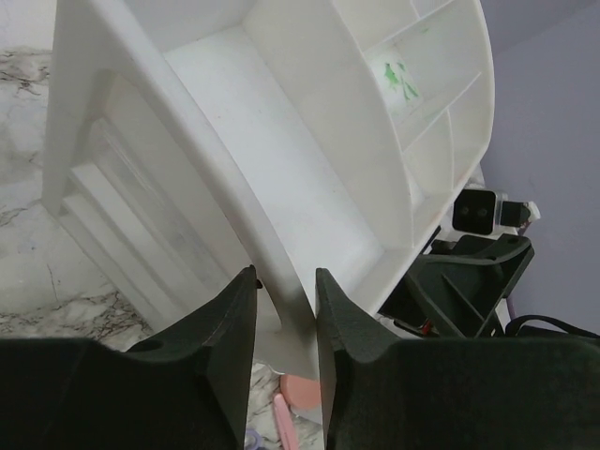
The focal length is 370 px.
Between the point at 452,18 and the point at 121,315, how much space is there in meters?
0.343

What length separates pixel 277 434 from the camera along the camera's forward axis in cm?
38.7

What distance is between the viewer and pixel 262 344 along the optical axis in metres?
0.165

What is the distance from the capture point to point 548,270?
69.5 cm

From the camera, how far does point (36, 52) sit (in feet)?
1.036

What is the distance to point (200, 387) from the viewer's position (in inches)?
2.43

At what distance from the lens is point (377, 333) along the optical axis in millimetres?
82

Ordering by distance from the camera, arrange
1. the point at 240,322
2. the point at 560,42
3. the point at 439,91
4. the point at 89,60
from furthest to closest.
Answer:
the point at 560,42
the point at 439,91
the point at 89,60
the point at 240,322

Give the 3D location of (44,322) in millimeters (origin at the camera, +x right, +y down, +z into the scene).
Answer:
(-205, 74, 288)

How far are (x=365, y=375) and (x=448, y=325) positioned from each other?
21.2cm

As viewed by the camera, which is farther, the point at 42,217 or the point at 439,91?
the point at 42,217

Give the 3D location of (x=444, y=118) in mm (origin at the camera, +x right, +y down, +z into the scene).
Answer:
(101, -79, 260)

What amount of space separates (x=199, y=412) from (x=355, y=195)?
0.178 meters

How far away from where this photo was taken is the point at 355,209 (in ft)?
0.753

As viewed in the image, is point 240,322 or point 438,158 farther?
point 438,158

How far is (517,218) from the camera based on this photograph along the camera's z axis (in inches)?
12.47

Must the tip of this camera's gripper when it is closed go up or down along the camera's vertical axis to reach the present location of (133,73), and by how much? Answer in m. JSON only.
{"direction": "up", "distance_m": 0.066}

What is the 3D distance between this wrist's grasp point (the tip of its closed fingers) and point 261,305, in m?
0.016

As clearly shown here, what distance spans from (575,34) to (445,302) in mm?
643

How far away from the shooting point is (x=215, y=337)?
0.260 ft

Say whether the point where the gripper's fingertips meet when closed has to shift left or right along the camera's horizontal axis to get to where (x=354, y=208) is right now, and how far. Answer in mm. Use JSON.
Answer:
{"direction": "right", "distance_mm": 39}

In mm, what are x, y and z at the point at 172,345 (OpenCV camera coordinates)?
(-26, 23, 72)

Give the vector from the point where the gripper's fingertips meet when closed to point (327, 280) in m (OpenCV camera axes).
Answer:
(0.015, -0.001, -0.024)

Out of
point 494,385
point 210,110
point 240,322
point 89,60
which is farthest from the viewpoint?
point 210,110

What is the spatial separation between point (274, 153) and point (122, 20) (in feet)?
0.352

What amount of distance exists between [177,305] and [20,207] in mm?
172
